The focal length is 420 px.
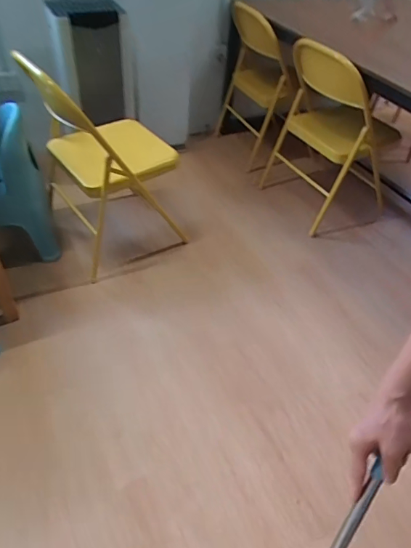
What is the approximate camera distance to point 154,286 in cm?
177.5

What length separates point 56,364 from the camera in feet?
4.589

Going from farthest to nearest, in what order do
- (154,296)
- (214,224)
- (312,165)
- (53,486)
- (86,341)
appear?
(312,165) > (214,224) > (154,296) > (86,341) > (53,486)

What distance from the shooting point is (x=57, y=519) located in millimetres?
1114

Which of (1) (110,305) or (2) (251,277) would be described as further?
(2) (251,277)

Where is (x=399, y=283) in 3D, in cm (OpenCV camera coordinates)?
(93.9, 4.7, 205.1)

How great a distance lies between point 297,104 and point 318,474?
5.465 feet

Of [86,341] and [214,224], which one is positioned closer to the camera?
[86,341]

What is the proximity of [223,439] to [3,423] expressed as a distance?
0.639 metres

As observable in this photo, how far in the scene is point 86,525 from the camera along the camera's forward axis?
1.018 m

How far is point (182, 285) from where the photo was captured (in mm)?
1810

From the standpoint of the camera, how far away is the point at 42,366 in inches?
54.20

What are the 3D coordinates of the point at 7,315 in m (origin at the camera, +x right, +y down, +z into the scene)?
(-0.707, 0.149, 1.515)

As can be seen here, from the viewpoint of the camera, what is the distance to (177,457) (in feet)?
3.965

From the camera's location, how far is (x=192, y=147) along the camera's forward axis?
250.1cm

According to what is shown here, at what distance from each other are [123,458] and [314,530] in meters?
0.536

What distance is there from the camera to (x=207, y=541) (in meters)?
1.037

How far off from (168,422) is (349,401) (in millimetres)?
574

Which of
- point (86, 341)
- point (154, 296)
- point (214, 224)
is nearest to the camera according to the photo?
point (86, 341)

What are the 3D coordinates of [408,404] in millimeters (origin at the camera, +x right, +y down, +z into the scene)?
(245, 157, 512)

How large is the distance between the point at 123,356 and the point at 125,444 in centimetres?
35.9

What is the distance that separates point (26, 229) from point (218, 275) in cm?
80.1

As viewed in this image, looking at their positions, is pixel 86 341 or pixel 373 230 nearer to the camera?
pixel 86 341
